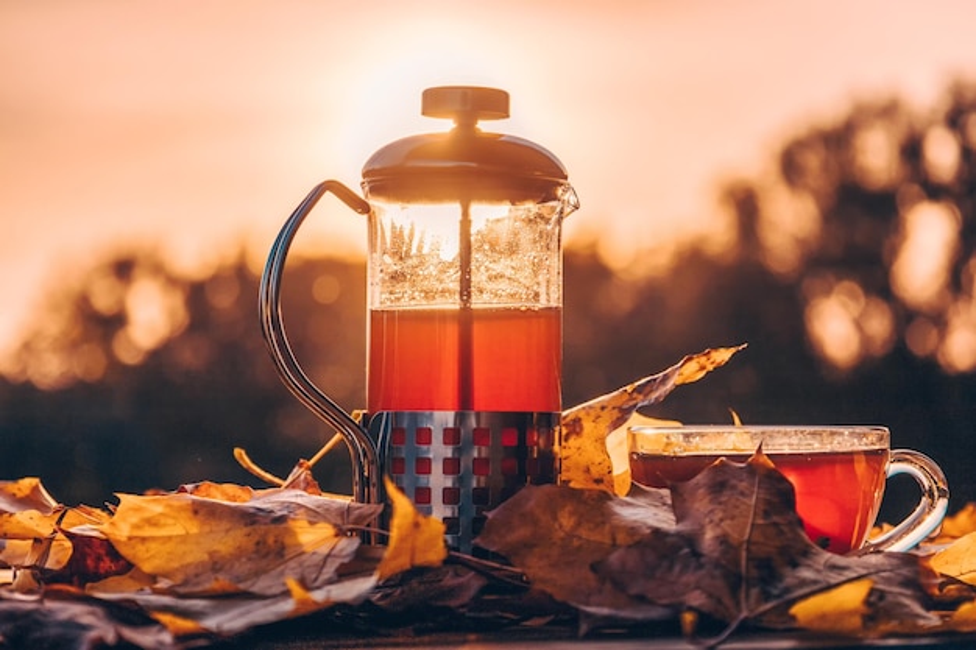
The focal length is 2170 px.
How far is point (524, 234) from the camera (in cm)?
87.8
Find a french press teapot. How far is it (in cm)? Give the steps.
Position in the image: (451, 314)
Edge pixels: (448, 541), (460, 86)
Span in pixels = √((460 - 448)² + (541 - 86)²) = 455 px
Real span ≈ 17.8 cm
Distance from the camera = focal length · real span / span in pixels = 2170 · 17.8 / 455 = 84.9 cm
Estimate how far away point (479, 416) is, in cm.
82.9
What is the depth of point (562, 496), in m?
0.750
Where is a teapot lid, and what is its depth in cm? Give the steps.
Position in the image: (465, 156)
Edge pixels: (371, 156), (562, 164)
Span in pixels = √((562 - 371)² + (164 - 156)²) = 191 px
Real span ≈ 7.4 cm
Distance from the camera = focal length · real span / span in pixels = 2170 · 7.4 / 191 = 84.1 cm
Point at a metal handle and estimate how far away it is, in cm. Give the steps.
Position in the image: (287, 356)
Edge pixels: (287, 222), (356, 499)
Span in pixels = √((356 - 287)² + (499 - 222)²) = 285 px
Real span ≈ 10.9 cm
Distance from the camera = focal length · real span / span in pixels = 2170 · 10.9 / 285 = 83.0 cm
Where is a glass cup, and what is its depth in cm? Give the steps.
Position in the image: (811, 471)
Edge pixels: (627, 437), (945, 505)
Span in pixels = √((945 - 627)² + (505 - 437)²) = 325 px
Real span ≈ 12.6 cm
Distance from the camera = focal length · real span / span in pixels = 2170 · 12.6 / 325 = 84.1 cm
